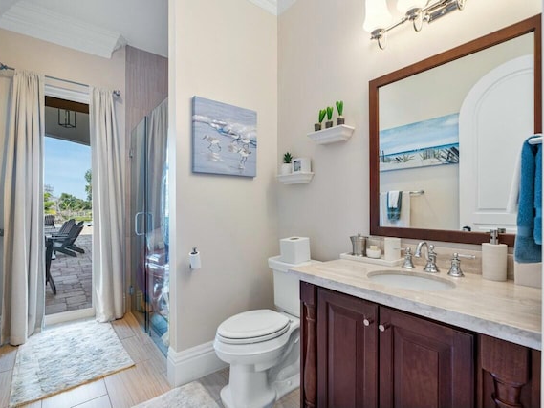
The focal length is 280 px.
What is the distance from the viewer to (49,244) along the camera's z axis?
2.79m

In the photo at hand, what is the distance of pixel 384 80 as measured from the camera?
1.67 meters

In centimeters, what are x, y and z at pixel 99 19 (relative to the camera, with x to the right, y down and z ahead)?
(-161, -173, 257)

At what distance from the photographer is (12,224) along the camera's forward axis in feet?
7.58

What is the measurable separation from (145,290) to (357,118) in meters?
2.33

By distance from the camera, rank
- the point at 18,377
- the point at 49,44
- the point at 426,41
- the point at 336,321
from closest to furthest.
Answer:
the point at 336,321, the point at 426,41, the point at 18,377, the point at 49,44

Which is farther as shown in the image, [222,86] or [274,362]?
[222,86]

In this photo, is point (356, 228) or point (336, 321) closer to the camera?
point (336, 321)

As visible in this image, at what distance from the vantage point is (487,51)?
1.32 meters

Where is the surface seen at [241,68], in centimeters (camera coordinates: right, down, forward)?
(-24, -106, 218)

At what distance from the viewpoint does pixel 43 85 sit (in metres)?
2.47

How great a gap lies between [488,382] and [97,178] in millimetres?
3120

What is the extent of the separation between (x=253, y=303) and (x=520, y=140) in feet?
6.24

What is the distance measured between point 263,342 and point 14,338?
2.21 m

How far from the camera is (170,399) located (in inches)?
66.4

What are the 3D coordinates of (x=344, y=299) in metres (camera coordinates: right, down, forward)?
(0.31, 0.41, 1.23)

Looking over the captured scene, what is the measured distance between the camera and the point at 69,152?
9.31 ft

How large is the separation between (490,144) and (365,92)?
2.45ft

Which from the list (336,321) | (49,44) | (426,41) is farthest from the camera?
(49,44)

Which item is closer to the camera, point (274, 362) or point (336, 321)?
point (336, 321)

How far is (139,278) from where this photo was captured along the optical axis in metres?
2.77

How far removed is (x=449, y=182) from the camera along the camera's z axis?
1450 mm

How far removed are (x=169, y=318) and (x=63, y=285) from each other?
1.84m
